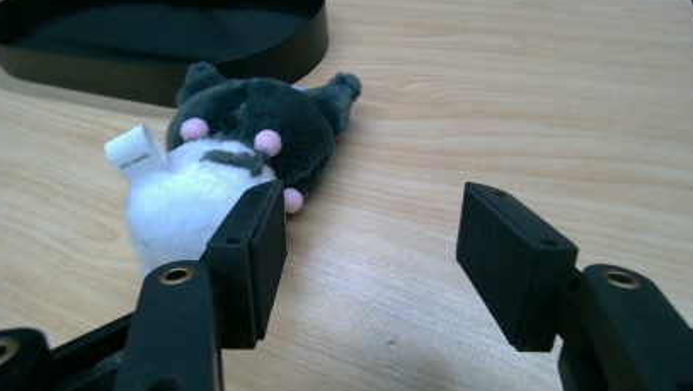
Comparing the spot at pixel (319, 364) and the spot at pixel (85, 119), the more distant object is the spot at pixel (85, 119).
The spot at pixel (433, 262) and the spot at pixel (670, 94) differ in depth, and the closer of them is the spot at pixel (433, 262).
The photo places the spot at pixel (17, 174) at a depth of 0.207 metres.
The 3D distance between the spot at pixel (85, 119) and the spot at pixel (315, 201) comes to 0.176 metres.
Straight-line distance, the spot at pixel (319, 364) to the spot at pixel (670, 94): 0.236 metres.
